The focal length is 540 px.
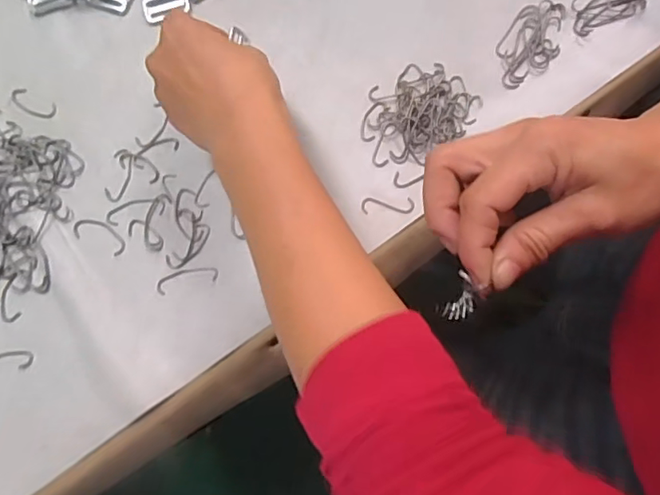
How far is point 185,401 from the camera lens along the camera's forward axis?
36.8 centimetres

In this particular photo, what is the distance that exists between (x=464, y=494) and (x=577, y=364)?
0.729 ft

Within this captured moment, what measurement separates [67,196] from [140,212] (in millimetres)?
53

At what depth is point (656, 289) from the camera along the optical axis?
325mm

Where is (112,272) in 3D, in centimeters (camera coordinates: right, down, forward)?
(-14.6, 1.6, 38.5)

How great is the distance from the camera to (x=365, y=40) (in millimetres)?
395

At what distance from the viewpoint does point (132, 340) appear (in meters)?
0.373

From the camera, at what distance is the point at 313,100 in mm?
386

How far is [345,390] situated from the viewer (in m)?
0.217

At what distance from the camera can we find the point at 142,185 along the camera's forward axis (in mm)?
393

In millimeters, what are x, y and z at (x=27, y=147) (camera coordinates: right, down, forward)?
(-214, -73, 404)

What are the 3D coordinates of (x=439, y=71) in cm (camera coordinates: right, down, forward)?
(8.0, -12.8, 38.2)

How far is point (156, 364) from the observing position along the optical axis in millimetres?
367

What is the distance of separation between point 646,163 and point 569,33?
0.681 ft

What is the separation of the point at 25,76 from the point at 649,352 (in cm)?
47.0

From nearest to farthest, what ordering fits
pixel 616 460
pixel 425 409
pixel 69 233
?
pixel 425 409
pixel 616 460
pixel 69 233

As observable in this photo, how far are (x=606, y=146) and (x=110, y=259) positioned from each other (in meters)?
0.319

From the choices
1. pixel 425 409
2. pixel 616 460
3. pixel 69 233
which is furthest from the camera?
pixel 69 233

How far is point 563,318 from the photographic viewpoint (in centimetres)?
42.7

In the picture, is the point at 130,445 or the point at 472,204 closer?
the point at 472,204

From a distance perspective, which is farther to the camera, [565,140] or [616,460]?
[616,460]

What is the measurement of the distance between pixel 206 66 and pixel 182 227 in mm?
127

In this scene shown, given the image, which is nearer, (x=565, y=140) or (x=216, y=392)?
(x=565, y=140)
